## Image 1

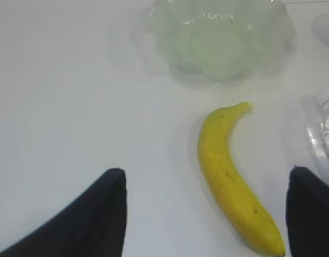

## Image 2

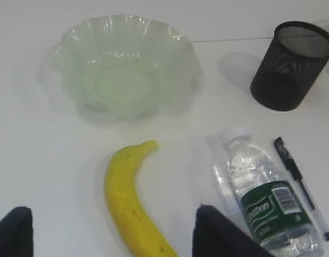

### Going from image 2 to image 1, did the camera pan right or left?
left

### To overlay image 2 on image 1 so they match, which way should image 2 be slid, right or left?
right

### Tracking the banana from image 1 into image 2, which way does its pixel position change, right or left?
left

